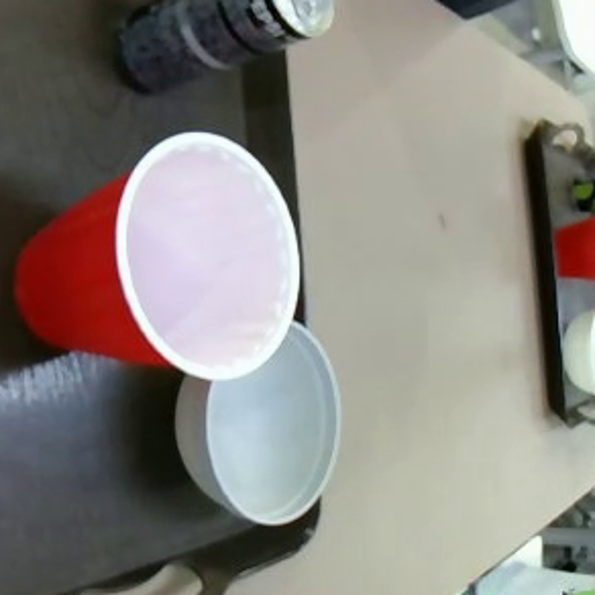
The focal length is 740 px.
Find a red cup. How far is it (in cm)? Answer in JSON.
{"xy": [161, 278], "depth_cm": 34.9}
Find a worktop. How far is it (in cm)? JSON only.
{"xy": [433, 269], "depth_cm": 68.3}
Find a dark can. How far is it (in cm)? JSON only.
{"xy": [223, 21], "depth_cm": 36.6}
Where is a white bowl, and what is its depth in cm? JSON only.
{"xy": [263, 426], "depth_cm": 44.7}
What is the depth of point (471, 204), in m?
0.756
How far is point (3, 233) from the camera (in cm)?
34.3
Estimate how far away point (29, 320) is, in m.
0.349
